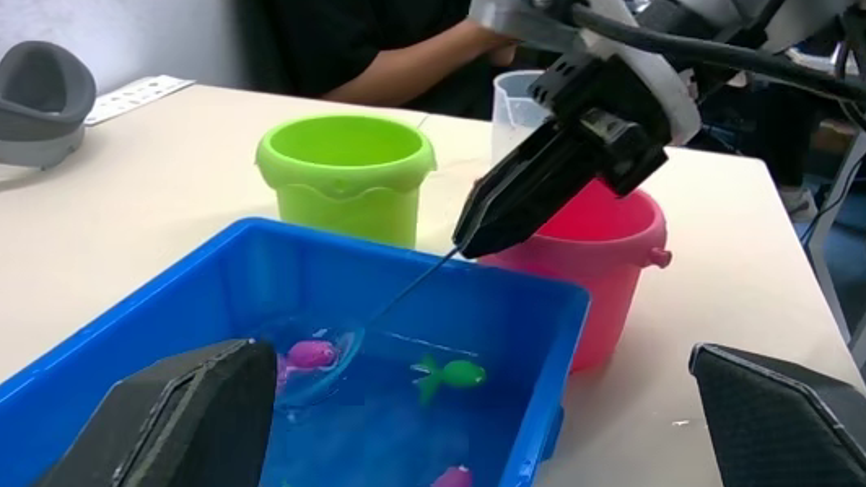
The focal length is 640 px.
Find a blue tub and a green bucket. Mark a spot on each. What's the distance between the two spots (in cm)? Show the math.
Blue tub: at (264, 271), depth: about 35.9 cm
Green bucket: at (344, 173), depth: about 40.0 cm
Difference across the image: about 7.4 cm
Depth difference = 40.0 - 35.9 = 4.1 cm
Total distance = sqrt(difference across the image^2 + depth difference^2) = sqrt(7.4^2 + 4.1^2) = 8.5 cm
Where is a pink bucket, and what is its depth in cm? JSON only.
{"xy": [596, 245], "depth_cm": 31.6}
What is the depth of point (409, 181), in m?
0.43
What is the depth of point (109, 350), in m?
0.28
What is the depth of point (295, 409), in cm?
33.9
